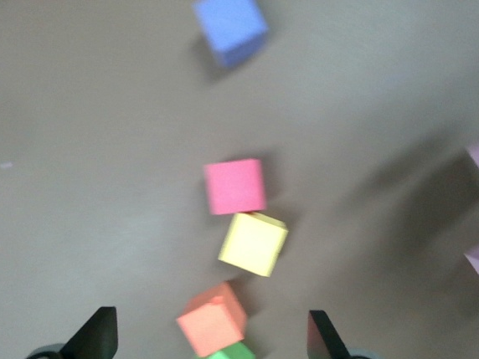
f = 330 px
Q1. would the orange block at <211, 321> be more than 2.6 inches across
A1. yes

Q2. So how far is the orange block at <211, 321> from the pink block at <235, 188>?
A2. about 6.6 inches

